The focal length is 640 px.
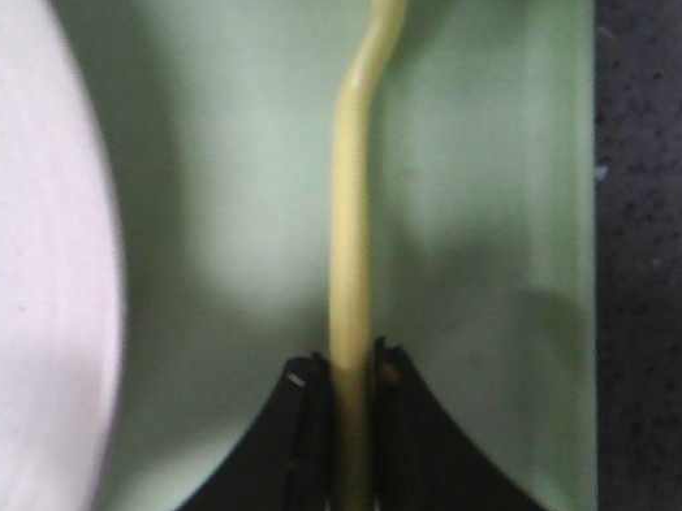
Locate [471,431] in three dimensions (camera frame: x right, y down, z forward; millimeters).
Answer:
(27, 36, 135)

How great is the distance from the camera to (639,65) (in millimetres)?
129

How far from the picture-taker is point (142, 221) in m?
0.133

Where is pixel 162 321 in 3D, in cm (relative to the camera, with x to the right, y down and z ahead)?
(-3.7, 1.4, 13.5)

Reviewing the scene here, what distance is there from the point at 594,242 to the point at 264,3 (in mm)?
83

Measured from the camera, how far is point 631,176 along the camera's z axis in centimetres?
13.1

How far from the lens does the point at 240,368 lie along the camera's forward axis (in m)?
0.135

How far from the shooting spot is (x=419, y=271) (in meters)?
0.132

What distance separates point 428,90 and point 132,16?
62mm

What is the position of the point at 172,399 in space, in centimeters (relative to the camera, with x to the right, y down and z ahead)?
(-3.5, 3.0, 13.6)

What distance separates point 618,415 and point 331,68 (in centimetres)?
9.3

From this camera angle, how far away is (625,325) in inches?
5.28

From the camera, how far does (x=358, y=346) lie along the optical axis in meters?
0.114

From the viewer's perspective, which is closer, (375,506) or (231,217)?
(375,506)

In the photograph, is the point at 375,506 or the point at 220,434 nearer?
the point at 375,506

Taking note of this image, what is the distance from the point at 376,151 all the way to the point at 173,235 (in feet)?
0.149

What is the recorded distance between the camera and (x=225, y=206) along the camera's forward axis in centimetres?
13.2

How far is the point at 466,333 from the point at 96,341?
7.2 cm

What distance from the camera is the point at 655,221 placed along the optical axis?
0.433ft

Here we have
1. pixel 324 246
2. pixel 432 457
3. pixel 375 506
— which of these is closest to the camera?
pixel 432 457

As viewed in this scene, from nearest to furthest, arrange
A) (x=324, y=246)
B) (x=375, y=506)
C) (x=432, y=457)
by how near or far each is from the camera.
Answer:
(x=432, y=457), (x=375, y=506), (x=324, y=246)

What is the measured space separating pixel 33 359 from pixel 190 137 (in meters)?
0.056
